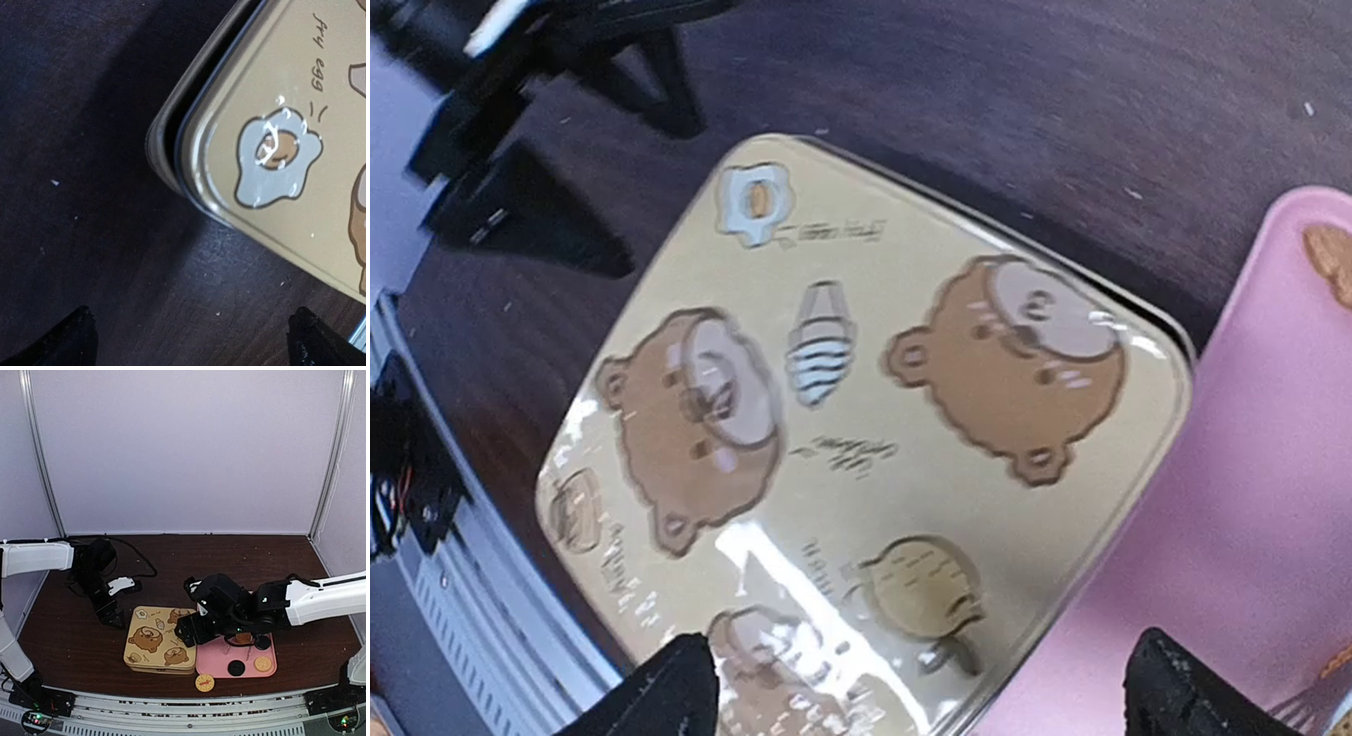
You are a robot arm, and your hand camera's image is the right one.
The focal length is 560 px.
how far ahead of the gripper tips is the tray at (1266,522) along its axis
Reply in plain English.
The tray at (1266,522) is 7.3 centimetres ahead.
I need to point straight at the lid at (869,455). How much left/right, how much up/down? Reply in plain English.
I'd say 1.3 centimetres to the left and 0.1 centimetres up.
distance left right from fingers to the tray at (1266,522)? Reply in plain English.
Looks like 12.9 centimetres to the right.
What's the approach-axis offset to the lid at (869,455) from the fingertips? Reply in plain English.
The lid at (869,455): 7.3 centimetres.
